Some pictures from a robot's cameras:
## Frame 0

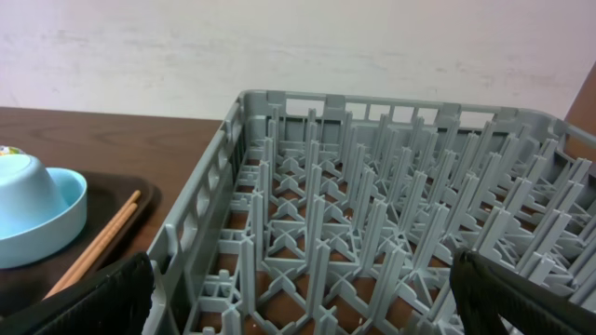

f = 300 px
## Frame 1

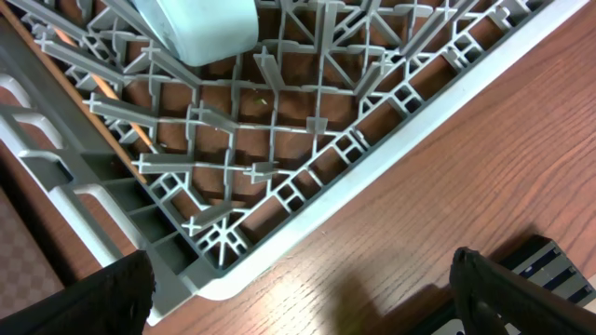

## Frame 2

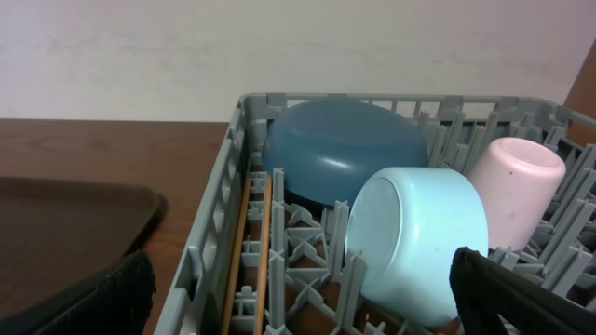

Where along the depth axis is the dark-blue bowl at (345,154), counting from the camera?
29.6 centimetres

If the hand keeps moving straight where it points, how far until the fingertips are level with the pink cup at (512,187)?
14.5 centimetres

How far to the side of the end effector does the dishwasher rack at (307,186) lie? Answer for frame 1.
Right: 1.0 centimetres

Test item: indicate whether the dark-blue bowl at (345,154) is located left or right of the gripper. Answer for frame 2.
Right

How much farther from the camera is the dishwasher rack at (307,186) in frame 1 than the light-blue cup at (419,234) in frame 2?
9.5 centimetres

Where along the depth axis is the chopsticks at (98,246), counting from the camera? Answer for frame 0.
29.9 centimetres

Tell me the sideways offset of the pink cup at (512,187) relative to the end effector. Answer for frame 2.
Right: 17.7 centimetres

